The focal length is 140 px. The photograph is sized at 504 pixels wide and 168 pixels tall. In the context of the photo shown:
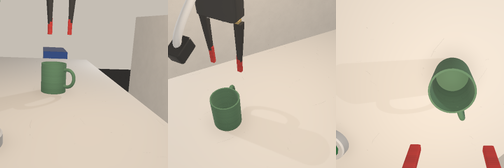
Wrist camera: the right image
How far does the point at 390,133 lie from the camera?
36.8cm

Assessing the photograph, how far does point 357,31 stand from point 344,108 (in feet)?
0.597

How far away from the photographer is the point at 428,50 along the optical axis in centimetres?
27.3

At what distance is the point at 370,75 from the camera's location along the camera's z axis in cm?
32.0

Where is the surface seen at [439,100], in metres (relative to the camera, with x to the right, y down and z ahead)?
(0.035, 0.029, 0.238)

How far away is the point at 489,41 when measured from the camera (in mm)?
241

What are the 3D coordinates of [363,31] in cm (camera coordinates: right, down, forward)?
(-10.3, -9.7, 28.9)

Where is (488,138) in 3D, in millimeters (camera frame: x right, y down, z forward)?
(167, 135, 316)

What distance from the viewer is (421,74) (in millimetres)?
294

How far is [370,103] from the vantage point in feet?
1.136

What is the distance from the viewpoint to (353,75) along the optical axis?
32.9 cm

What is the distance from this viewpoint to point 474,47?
0.251 m

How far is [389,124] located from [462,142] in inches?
7.32

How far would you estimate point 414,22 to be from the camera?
261 mm
